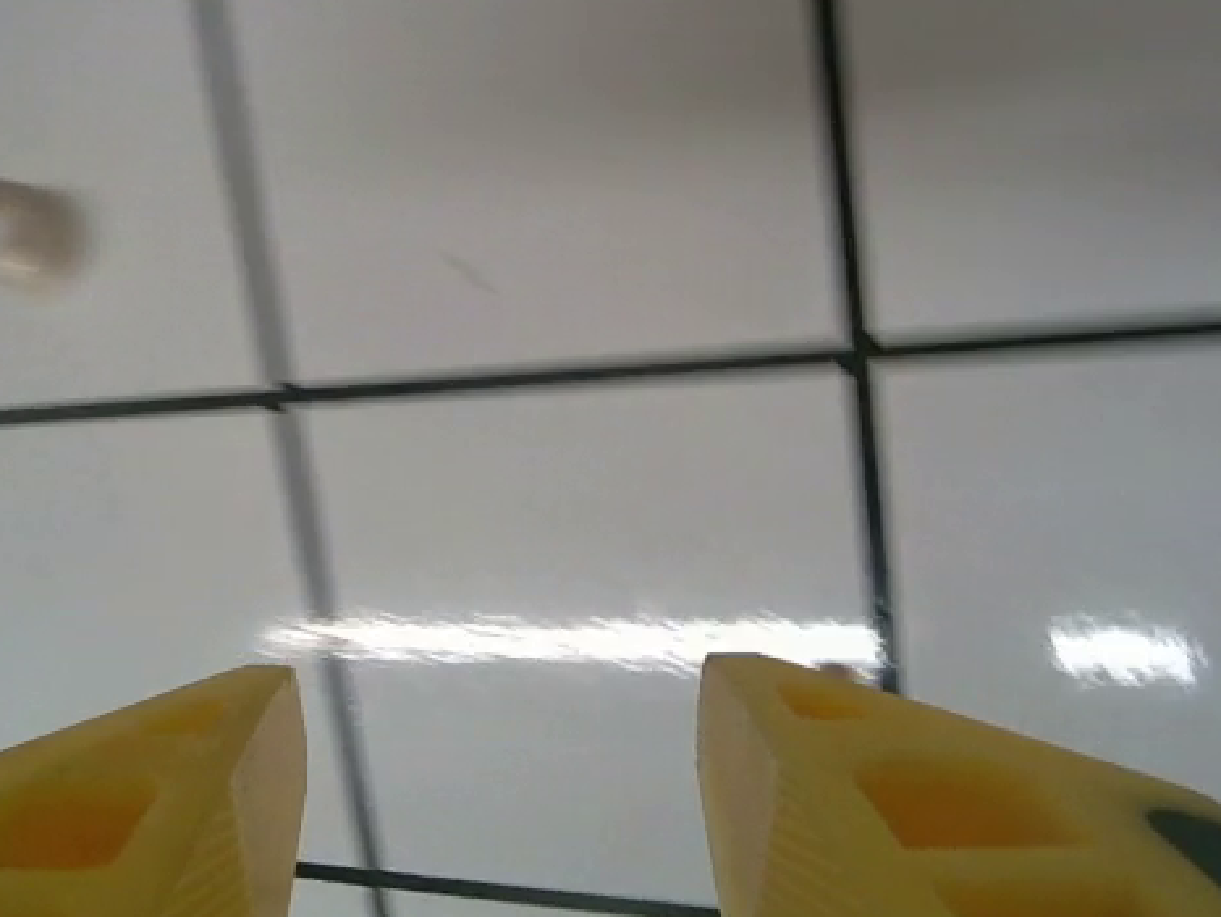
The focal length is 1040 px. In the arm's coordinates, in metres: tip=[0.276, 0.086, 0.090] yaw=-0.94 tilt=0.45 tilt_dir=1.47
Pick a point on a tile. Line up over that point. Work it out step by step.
Tile: pixel (517, 6)
Spot straight below the gripper: (661, 464)
Gap right in the image ≈ -0.023 m
Gap up in the image ≈ 0.072 m
Image right, in the arm's axes = (cos(yaw), sin(yaw)) = (cos(-0.94), sin(-0.94)) = (0.590, -0.808)
Image up, in the arm's axes = (-sin(yaw), cos(yaw)) = (0.808, 0.590)
Move = gap right · image right + gap up · image up = -0.023 · (0.590, -0.808) + 0.072 · (0.808, 0.590) = (0.045, 0.061) m
New position = tip + move = (0.276, 0.086) + (0.045, 0.061) = (0.321, 0.147) m
Length of the move = √(0.045² + 0.061²) = 0.076 m
Already lined up (within 0.02 m)? 0.076 ≥ 0.02, so no
